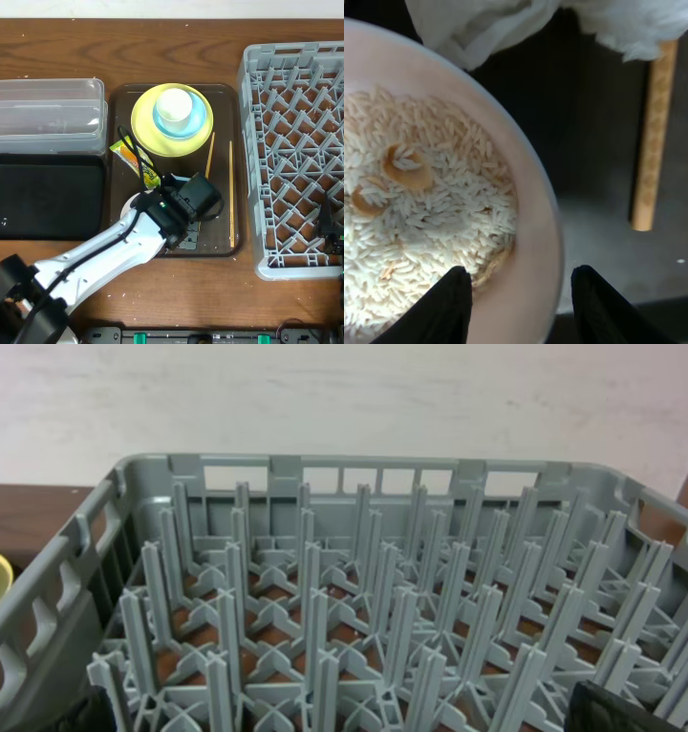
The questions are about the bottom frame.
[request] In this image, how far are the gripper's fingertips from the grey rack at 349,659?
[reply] About 23.5 cm
